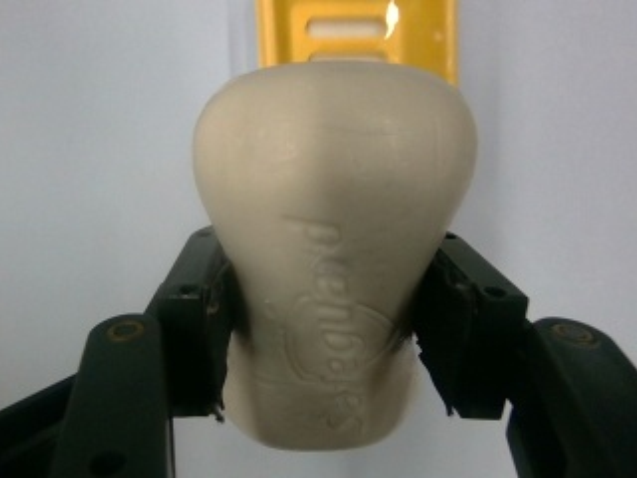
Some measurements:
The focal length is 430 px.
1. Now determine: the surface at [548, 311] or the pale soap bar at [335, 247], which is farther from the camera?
The surface at [548, 311]
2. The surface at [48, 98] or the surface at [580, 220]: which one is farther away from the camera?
The surface at [580, 220]
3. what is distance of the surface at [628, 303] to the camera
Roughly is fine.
29 cm
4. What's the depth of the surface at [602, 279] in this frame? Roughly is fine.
28 cm
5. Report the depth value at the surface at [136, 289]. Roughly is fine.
23 cm
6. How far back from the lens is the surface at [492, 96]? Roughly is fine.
25 cm
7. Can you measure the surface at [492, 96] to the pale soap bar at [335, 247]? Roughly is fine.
22 cm
